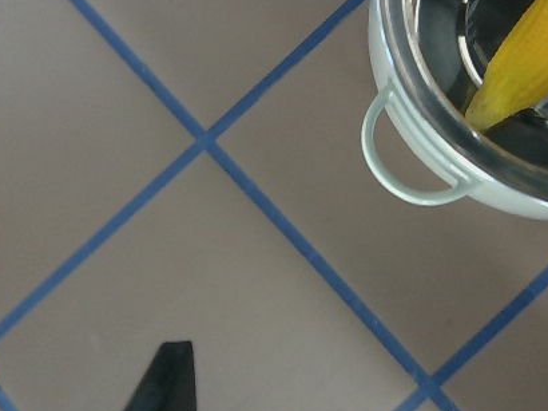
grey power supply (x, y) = not in this picture
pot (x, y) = (x=433, y=196)
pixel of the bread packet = can't see any bread packet
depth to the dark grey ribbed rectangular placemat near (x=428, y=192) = can't see any dark grey ribbed rectangular placemat
